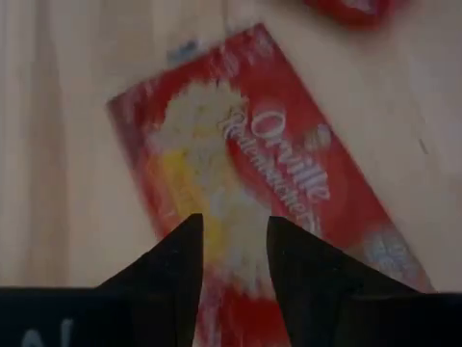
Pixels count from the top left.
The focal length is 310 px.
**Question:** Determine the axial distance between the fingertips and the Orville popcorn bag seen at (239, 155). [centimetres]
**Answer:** 6.4

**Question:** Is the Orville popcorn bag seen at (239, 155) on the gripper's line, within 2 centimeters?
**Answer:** Yes.

